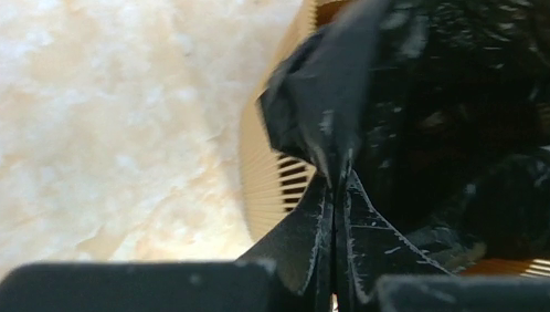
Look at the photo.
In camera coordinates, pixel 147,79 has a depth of 49.6cm.
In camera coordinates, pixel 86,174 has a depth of 47.4cm.
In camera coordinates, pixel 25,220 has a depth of 45.8cm.
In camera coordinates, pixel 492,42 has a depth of 21.5cm.
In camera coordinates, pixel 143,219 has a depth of 48.2cm.
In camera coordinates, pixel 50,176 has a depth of 46.6cm.
